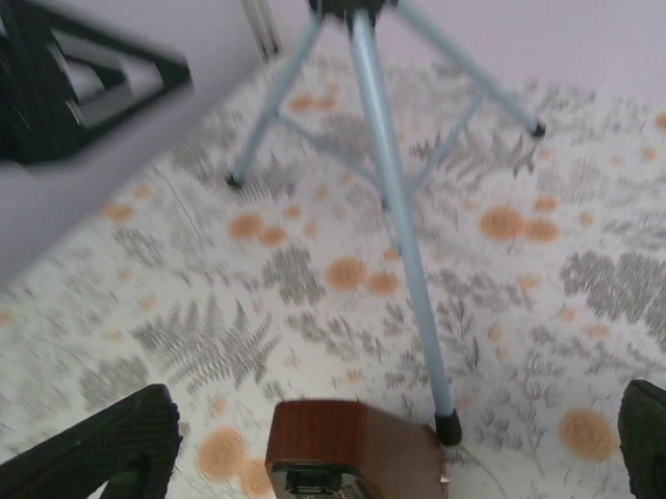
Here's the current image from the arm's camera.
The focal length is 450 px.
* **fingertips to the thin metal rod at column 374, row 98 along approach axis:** 23 centimeters
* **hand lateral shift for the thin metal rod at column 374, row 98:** left 2 centimeters
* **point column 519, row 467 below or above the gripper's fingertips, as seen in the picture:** below
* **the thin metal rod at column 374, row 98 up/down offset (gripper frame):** up 4 centimeters
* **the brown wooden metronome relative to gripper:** left 2 centimeters, down 7 centimeters, forward 5 centimeters
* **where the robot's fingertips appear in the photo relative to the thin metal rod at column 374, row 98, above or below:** below
